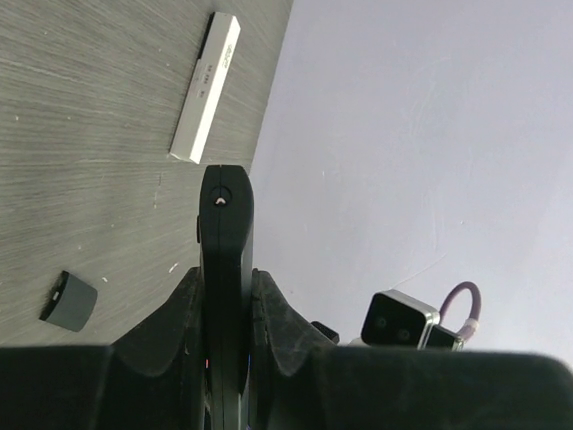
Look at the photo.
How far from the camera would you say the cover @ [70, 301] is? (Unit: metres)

0.305 metres

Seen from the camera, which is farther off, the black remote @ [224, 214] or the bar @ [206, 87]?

the bar

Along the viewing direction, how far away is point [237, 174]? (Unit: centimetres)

10.8 centimetres

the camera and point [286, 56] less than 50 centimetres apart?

no

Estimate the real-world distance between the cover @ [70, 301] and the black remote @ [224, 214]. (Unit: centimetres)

25.9 centimetres

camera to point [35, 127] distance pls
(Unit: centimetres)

23.6 centimetres

